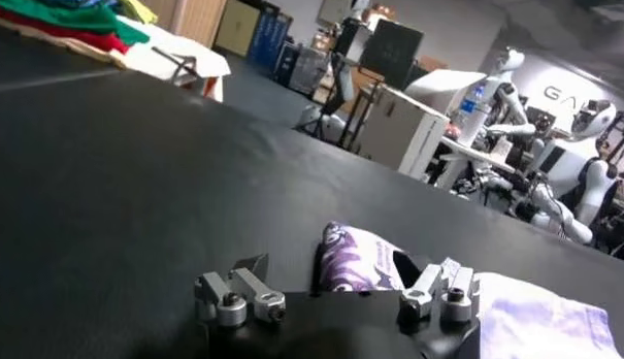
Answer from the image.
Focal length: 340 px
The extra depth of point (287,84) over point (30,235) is 6353mm.
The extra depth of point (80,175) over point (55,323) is 106mm.
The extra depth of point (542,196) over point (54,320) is 1465mm.
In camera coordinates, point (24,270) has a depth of 171mm.
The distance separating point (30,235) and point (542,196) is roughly 1921mm.
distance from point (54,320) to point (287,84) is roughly 6676mm
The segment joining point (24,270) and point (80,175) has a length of 106mm.
